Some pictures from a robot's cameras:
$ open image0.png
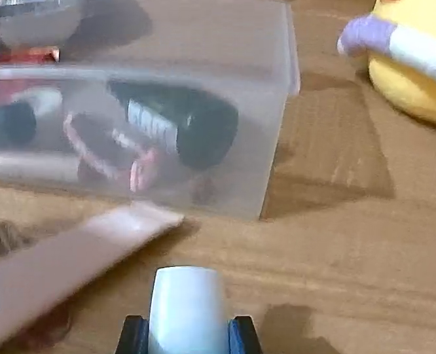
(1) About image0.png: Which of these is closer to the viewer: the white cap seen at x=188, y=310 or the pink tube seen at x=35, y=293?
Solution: white cap
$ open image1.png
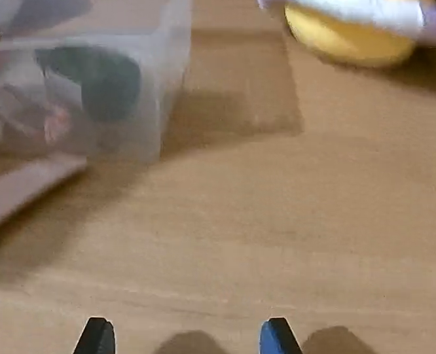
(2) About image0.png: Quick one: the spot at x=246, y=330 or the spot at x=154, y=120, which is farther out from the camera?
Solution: spot at x=154, y=120
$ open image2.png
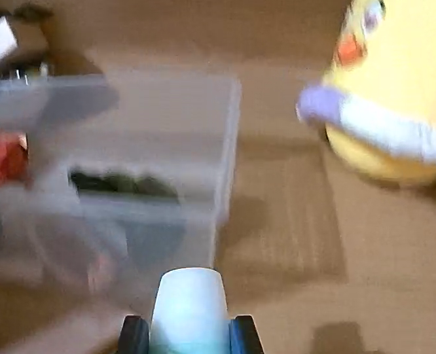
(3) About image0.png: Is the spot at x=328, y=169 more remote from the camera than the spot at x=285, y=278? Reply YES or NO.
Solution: YES
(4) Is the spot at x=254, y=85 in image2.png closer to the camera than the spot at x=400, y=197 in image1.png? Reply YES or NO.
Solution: NO
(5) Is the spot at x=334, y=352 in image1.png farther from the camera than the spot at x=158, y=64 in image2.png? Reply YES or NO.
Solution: NO
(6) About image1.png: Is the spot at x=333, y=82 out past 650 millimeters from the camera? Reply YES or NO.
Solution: NO
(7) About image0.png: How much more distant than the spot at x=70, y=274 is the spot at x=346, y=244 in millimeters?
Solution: 40
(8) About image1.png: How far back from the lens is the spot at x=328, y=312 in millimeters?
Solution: 150
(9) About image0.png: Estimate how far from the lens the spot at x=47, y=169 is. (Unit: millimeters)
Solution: 198
